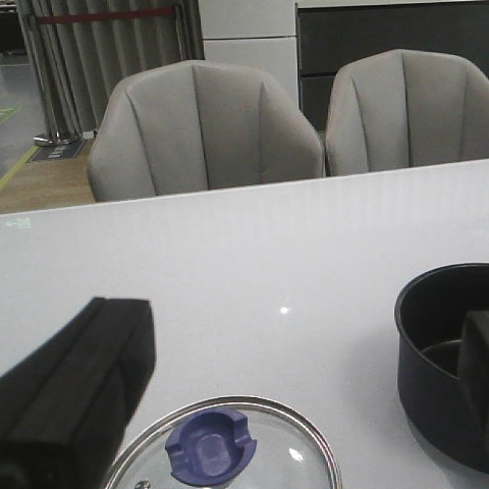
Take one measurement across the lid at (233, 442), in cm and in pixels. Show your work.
True size: about 15.4 cm
Edges: (131, 442), (326, 442)
Size in pixels = 326 - 131 = 195 px
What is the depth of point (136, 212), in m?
0.80
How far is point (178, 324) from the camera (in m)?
0.55
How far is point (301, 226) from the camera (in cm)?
74.8
